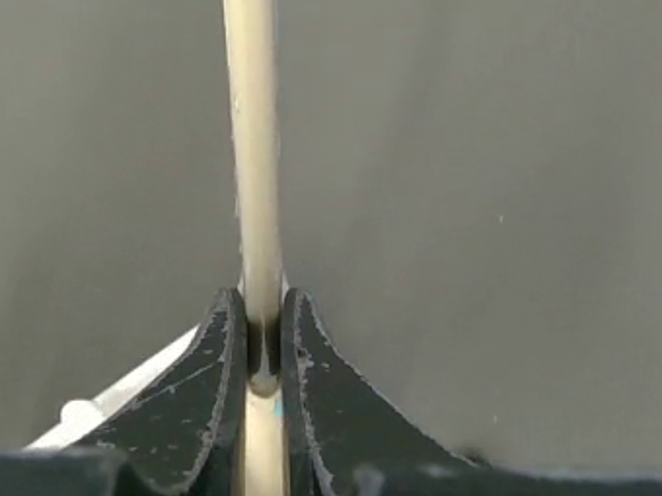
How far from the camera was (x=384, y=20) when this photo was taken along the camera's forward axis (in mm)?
281

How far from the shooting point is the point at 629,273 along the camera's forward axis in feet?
0.87

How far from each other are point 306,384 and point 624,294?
0.20 metres

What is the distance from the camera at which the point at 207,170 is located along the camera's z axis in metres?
0.28

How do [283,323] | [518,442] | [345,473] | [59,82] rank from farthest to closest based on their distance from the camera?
[59,82] > [518,442] > [283,323] > [345,473]

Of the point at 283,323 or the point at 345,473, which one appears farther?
the point at 283,323

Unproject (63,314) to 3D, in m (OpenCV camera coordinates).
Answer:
(-0.096, 0.024, 0.271)

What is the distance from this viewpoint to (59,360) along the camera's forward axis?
0.27m

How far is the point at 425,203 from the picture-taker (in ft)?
0.89

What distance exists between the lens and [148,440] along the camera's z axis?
7.9 cm

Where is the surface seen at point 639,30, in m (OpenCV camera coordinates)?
(0.112, -0.079, 0.277)

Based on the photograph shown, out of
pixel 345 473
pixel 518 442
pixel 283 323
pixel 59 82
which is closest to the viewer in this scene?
pixel 345 473

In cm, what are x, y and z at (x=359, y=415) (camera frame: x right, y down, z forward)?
(0.3, 1.9, 8.9)

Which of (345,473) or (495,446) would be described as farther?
(495,446)

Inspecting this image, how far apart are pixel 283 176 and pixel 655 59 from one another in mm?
140

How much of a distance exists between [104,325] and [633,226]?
0.618 feet

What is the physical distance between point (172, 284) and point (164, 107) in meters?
0.07

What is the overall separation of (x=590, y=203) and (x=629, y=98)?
0.04m

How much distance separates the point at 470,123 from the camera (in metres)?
0.28

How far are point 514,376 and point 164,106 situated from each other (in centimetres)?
15.8

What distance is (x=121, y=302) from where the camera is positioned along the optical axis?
0.27m

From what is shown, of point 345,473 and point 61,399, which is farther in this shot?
point 61,399

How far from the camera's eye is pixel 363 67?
0.28 meters
